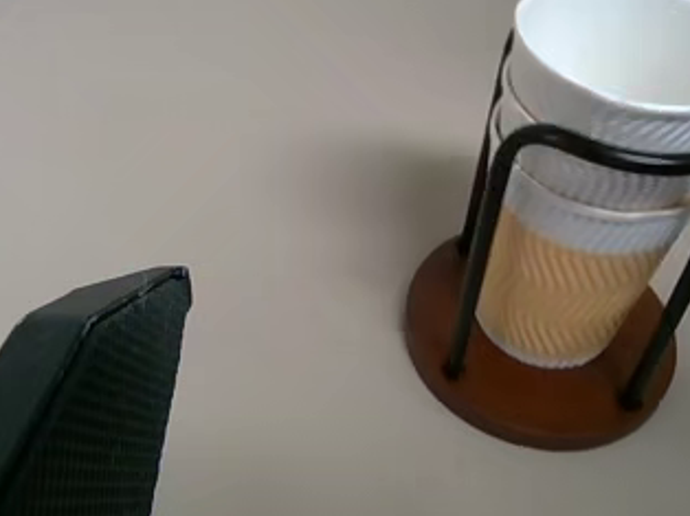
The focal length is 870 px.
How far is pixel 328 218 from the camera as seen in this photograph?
37.9 cm

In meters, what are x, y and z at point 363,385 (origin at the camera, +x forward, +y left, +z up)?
(0.324, -0.007, -0.047)

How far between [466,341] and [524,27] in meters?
0.11

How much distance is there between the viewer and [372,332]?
13.38 inches

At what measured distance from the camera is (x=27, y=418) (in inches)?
2.63

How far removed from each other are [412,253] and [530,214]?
99mm

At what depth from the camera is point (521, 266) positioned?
0.29 metres

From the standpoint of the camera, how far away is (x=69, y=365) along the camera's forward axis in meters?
0.07

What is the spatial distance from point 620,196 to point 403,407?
114mm

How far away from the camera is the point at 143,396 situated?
8.9cm

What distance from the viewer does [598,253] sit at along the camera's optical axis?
0.27 meters

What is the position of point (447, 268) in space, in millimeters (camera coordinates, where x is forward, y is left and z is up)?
(346, -41, -4)

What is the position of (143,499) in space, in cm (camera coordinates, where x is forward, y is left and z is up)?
(8.8, 2.0, -2.4)

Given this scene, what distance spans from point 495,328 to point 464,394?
2.7 centimetres

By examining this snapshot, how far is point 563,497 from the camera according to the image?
0.974ft

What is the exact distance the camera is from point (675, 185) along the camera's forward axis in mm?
253
